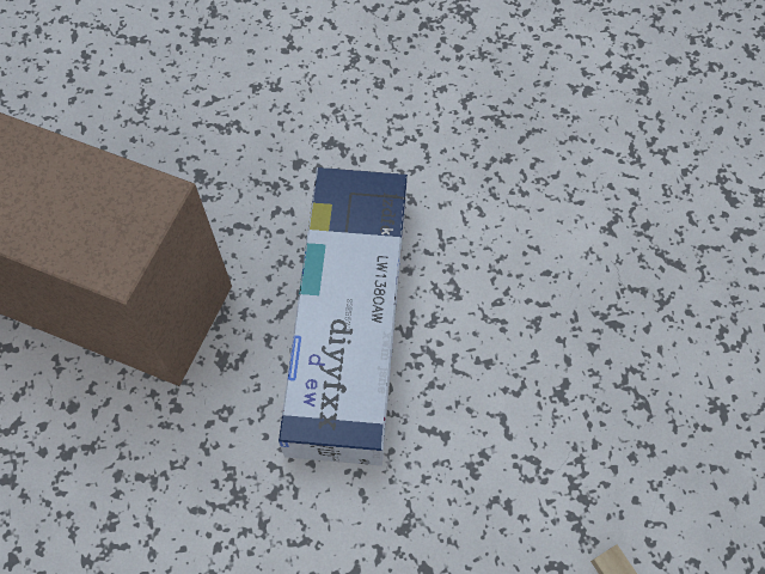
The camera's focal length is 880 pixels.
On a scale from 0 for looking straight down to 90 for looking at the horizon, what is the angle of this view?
24°
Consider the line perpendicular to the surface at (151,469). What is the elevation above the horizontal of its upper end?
90°
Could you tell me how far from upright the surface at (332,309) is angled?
90°
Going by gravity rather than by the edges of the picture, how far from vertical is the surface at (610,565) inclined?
90°
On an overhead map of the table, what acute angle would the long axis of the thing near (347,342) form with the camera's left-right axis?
85°
